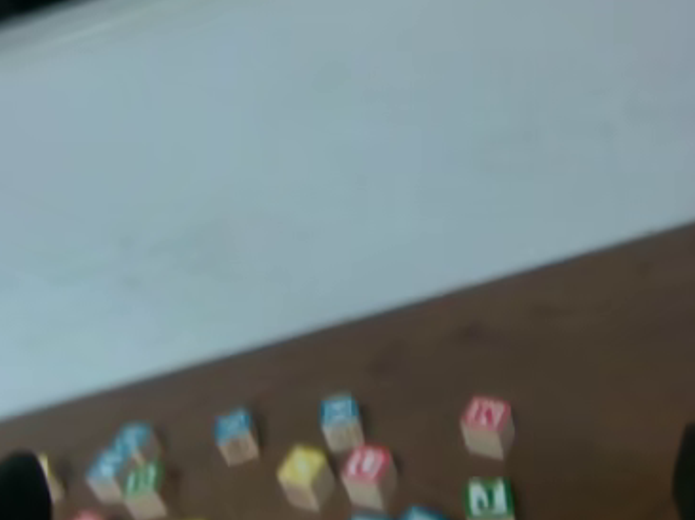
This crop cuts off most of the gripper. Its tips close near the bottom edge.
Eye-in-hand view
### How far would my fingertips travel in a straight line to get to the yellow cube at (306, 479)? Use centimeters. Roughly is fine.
roughly 39 cm

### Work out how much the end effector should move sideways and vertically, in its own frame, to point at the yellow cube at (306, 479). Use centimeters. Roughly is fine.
left 3 cm; down 27 cm

